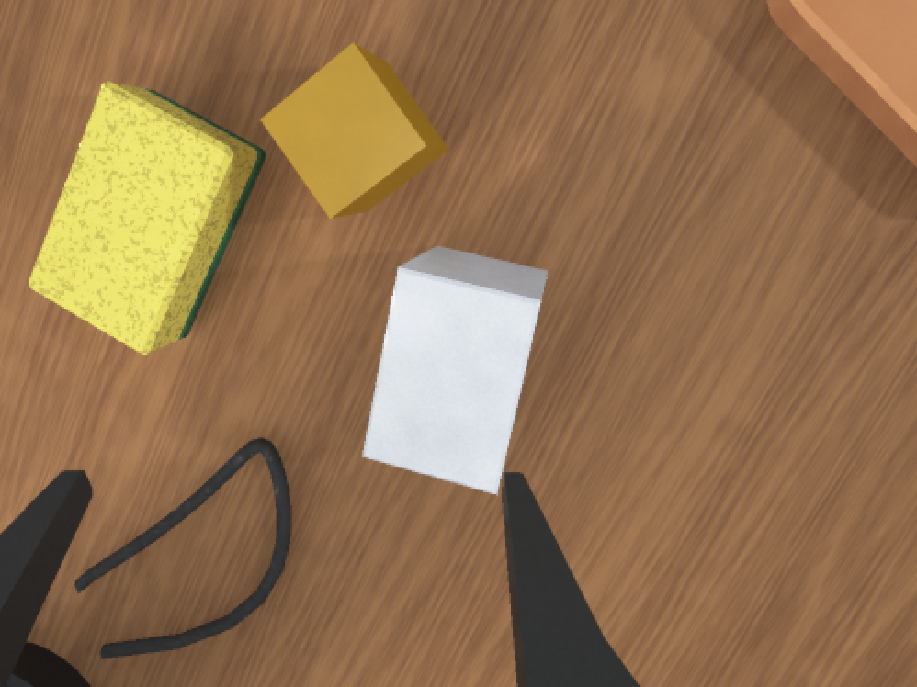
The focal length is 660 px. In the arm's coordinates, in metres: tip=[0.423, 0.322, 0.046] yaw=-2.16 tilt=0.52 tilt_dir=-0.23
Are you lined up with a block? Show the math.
Block: at (454, 366)
Spot straight below the gripper: (405, 358)
Gap right in the picture ≈ 0.016 m
Gap up in the picture ≈ -0.002 m
Picture right, in the arm's axes = (cos(yaw), sin(yaw)) = (cos(-2.16), sin(-2.16)) = (-0.556, -0.831)
Picture up, in the arm's axes = (-sin(yaw), cos(yaw)) = (0.831, -0.556)
Move = gap right · picture right + gap up · picture up = 0.016 · (-0.556, -0.831) + (-0.002) · (0.831, -0.556) = (-0.011, -0.012) m
New position = tip + move = (0.423, 0.322) + (-0.011, -0.012) = (0.412, 0.310) m
Length of the move = √((-0.011)² + (-0.012)²) = 0.016 m
Lined up (within 0.02 m)? 0.016 < 0.02, so yes
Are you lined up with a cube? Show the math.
Cube: at (353, 133)
Spot straight below the gripper: (405, 358)
Gap right in the picture ≈ -0.021 m
Gap up in the picture ≈ 0.065 m
Picture right, in the arm's axes = (cos(yaw), sin(yaw)) = (cos(-2.16), sin(-2.16)) = (-0.556, -0.831)
Picture up, in the arm's axes = (-sin(yaw), cos(yaw)) = (0.831, -0.556)
Move = gap right · picture right + gap up · picture up = -0.021 · (-0.556, -0.831) + 0.065 · (0.831, -0.556) = (0.066, -0.019) m
New position = tip + move = (0.423, 0.322) + (0.066, -0.019) = (0.489, 0.303) m
Length of the move = √(0.066² + (-0.019)²) = 0.069 m
Lined up (within 0.02 m)? 0.069 ≥ 0.02, so no
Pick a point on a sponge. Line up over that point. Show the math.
Sponge: at (144, 217)
Spot straight below the gripper: (405, 358)
Gap right in the picture ≈ -0.103 m
Gap up in the picture ≈ 0.037 m
Picture right, in the arm's axes = (cos(yaw), sin(yaw)) = (cos(-2.16), sin(-2.16)) = (-0.556, -0.831)
Picture up, in the arm's axes = (-sin(yaw), cos(yaw)) = (0.831, -0.556)
Move = gap right · picture right + gap up · picture up = -0.103 · (-0.556, -0.831) + 0.037 · (0.831, -0.556) = (0.088, 0.065) m
New position = tip + move = (0.423, 0.322) + (0.088, 0.065) = (0.511, 0.387) m
Length of the move = √(0.088² + 0.065²) = 0.109 m
Already lined up (within 0.02 m)? 0.109 ≥ 0.02, so no
